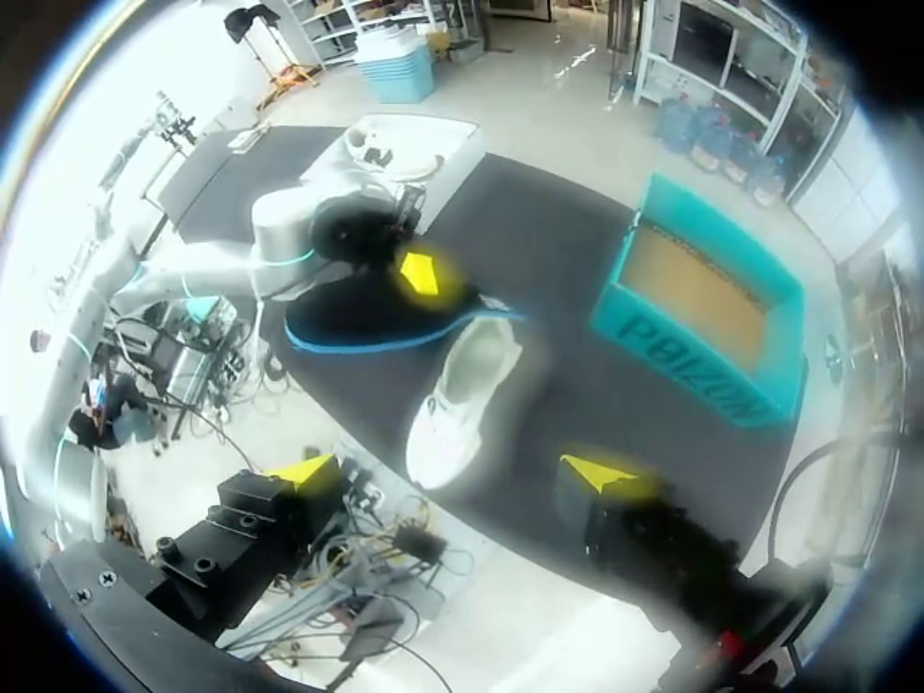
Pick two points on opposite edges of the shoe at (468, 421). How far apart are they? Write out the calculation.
Real size ~ 26.6 cm
Endpoints: (435, 488), (513, 332)
Size in pixels = sqrt((513 - 435)**2 + (488 - 332)**2) = 174 px
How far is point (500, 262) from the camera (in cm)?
55.9
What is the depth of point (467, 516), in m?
0.453
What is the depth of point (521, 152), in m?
1.621
